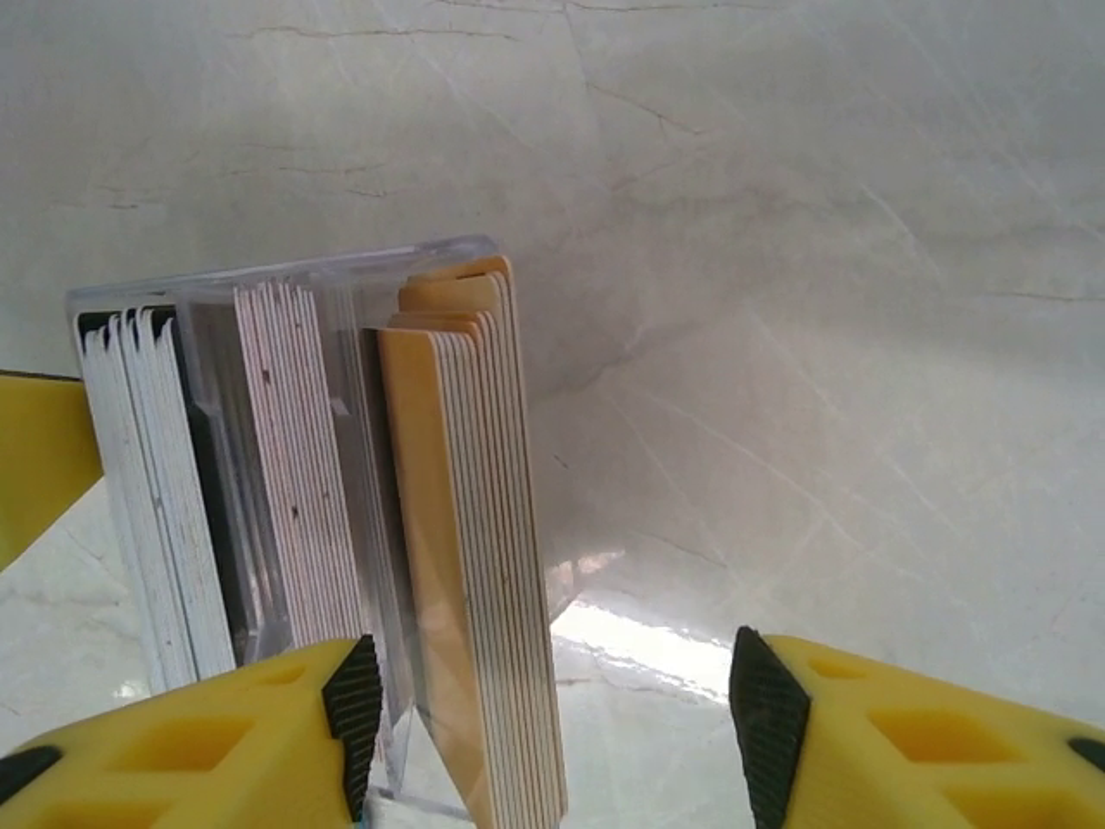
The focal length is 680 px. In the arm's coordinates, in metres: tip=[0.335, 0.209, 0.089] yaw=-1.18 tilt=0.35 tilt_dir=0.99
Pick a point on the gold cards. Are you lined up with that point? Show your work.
Gold cards: pixel (475, 572)
Going straight down, the gripper lands at: (563, 650)
Gap right in the picture ≈ -0.011 m
Gap up in the picture ≈ 0.012 m
Picture right, in the arm's axes = (cos(yaw), sin(yaw)) = (cos(-1.18), sin(-1.18)) = (0.381, -0.925)
Picture up, in the arm's axes = (-sin(yaw), cos(yaw)) = (0.925, 0.381)
Move = gap right × picture right + gap up × picture up = -0.011 × (0.381, -0.925) + 0.012 × (0.925, 0.381) = (0.007, 0.015) m
Goal = tip + move = (0.335, 0.209) + (0.007, 0.015) = (0.342, 0.224) m
Distance to move = √(0.007² + 0.015²) = 0.017 m
Lined up (within 0.02 m)? 0.017 < 0.02, so yes
